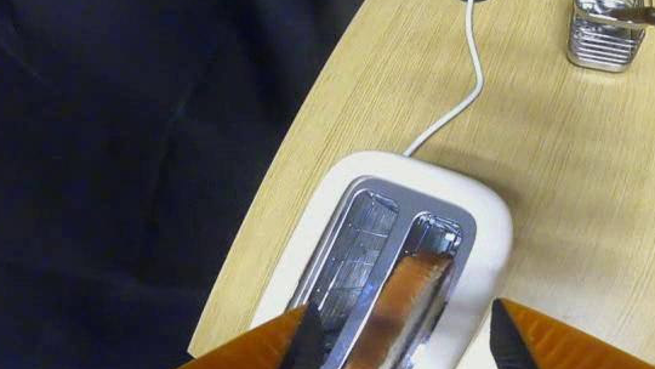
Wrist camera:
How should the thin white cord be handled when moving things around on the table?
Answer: Move around it gently and avoid snagging or pulling on it.
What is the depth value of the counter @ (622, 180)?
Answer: approx. 29.5 cm
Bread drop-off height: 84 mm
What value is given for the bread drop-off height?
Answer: The bread drop-off height is given as 84 mm.
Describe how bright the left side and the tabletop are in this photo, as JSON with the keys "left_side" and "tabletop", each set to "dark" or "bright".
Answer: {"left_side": "dark", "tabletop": "bright"}
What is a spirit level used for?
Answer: A spirit level is used to check whether a surface is perfectly horizontal or vertical.
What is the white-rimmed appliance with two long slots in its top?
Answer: a toaster
